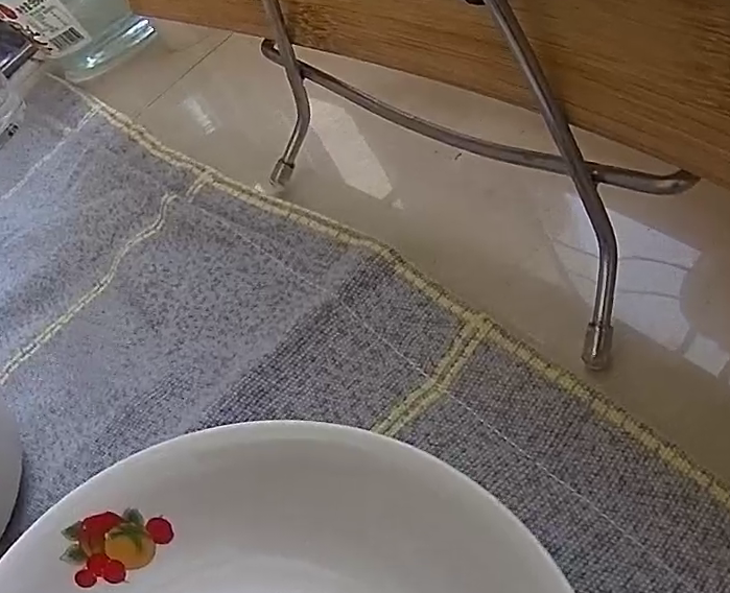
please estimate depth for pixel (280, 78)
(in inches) about 13.6 inches
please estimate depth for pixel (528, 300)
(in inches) about 8.2 inches
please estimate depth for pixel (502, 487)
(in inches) about 7.0 inches
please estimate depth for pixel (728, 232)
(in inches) about 7.8 inches
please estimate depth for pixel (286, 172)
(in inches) about 11.2 inches
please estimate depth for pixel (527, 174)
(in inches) about 9.5 inches
